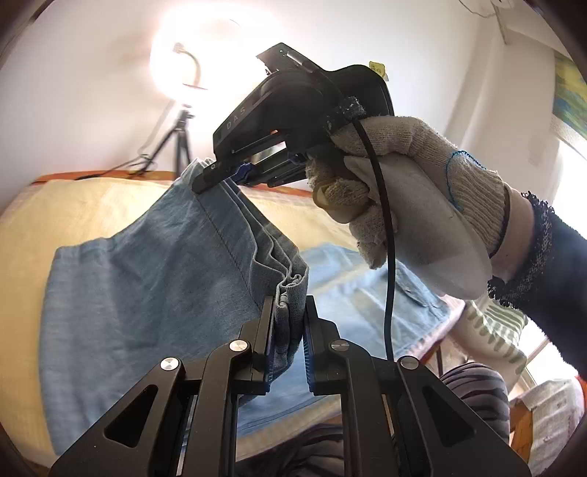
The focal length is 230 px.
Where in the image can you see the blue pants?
(147,264)

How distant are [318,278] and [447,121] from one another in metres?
1.38

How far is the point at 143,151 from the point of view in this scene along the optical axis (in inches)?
19.88

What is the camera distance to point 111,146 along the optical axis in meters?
0.44

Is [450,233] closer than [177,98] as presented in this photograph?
Yes

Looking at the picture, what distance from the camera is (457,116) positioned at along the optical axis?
0.98m

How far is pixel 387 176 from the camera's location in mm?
110

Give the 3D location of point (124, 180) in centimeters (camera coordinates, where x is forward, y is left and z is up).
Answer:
(44.1, 41.7, 15.6)

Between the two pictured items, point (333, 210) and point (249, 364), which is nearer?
point (249, 364)

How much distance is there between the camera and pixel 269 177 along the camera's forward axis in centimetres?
22.3

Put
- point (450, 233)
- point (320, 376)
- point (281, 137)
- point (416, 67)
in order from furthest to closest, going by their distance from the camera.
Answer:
point (416, 67) > point (281, 137) > point (450, 233) > point (320, 376)

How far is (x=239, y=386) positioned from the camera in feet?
0.22

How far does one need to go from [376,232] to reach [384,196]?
21 millimetres

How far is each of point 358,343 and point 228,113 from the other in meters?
0.65

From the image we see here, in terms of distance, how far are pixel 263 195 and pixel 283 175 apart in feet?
1.47

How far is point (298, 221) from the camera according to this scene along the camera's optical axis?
1.911 feet

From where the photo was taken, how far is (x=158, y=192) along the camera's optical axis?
45.4 centimetres

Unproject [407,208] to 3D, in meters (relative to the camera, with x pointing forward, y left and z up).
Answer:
(0.107, -0.061, 0.018)
